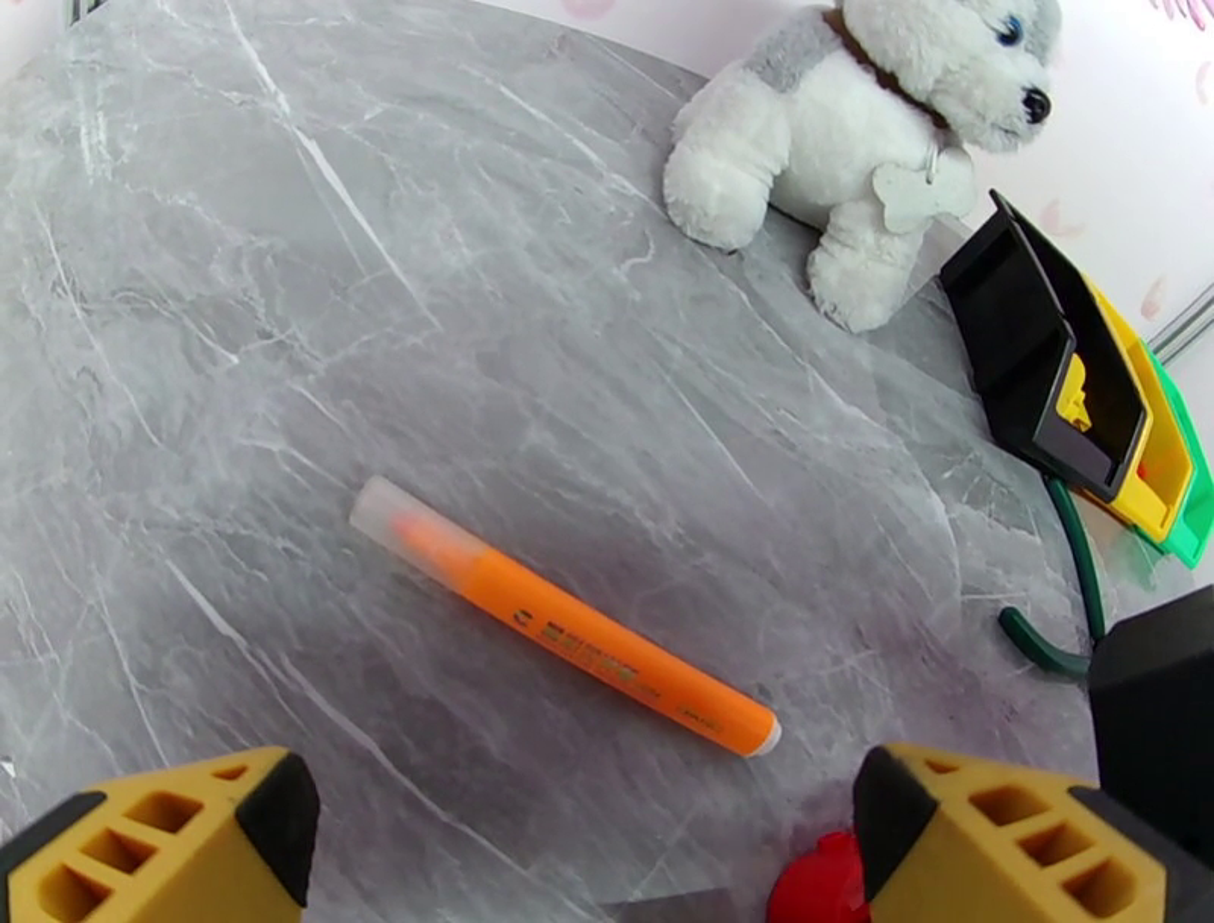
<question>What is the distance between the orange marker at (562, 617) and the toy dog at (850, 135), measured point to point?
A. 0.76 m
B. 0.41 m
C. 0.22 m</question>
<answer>C</answer>
